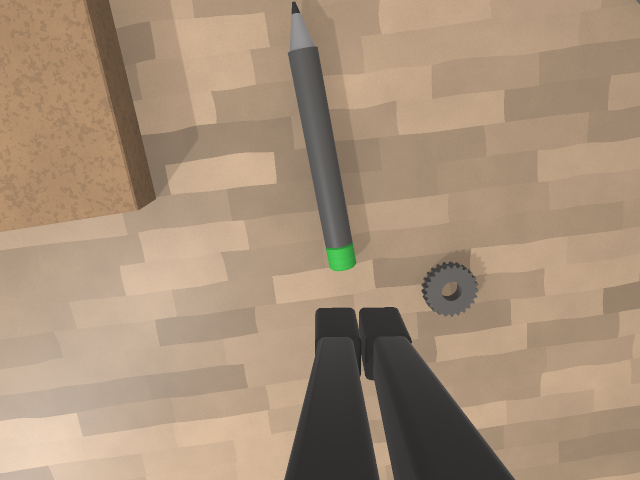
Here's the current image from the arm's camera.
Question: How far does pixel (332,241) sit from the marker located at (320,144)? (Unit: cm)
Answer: about 4.6 cm

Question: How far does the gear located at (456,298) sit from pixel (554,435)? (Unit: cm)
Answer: about 11.1 cm

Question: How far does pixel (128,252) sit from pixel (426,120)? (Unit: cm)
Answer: about 15.9 cm

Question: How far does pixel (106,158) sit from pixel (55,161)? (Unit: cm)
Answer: about 2.0 cm

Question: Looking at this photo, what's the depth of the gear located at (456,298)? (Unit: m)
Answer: about 0.250 m

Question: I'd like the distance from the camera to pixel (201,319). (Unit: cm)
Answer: about 25.1 cm

